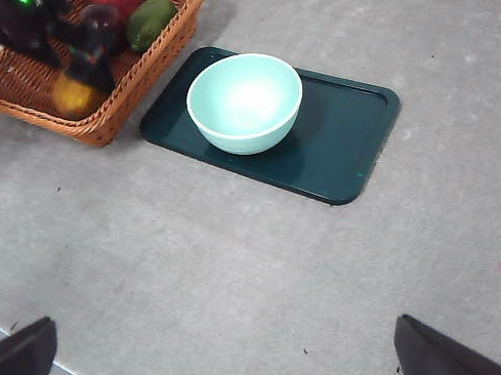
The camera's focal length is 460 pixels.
[INFO] TCP line-up move for the teal bowl at [245, 97]: 0.023 m right, 0.011 m up
[INFO] end effector approach offset of the teal bowl at [245, 97]: 0.436 m
